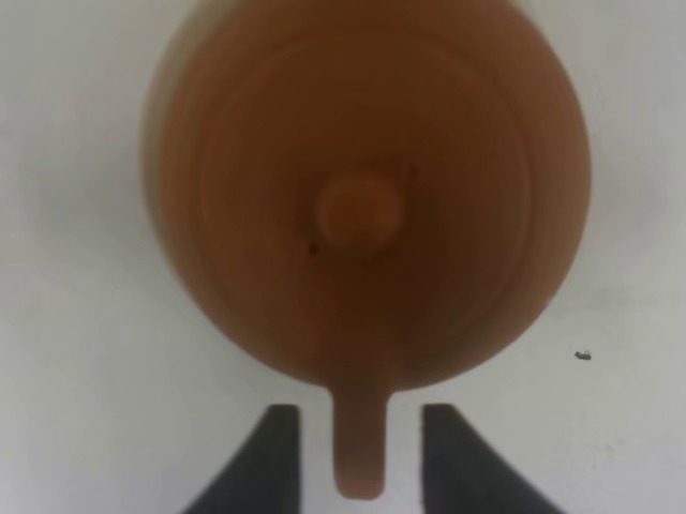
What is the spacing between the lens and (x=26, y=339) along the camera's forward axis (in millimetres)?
164

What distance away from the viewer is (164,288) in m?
0.156

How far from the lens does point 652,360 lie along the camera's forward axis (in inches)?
6.62

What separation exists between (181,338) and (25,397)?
4.7cm

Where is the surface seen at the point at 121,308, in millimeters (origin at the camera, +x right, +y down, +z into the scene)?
(-53, 14, 159)

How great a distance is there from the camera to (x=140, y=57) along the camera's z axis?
0.139 m

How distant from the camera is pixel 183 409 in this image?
6.64 inches

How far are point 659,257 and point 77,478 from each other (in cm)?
16.2

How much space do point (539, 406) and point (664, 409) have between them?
3.2 cm

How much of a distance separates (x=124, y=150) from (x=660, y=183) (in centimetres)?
12.3

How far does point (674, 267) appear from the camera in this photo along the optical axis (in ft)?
0.525

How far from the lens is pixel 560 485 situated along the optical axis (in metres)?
0.180

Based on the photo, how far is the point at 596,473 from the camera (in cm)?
17.8

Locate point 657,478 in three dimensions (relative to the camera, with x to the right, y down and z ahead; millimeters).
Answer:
(85, 61, 177)

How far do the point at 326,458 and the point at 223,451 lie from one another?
27 mm

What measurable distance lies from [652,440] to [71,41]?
0.565 ft

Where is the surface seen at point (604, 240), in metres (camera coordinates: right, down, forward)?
(0.063, -0.003, 0.158)

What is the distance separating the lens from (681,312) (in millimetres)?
164
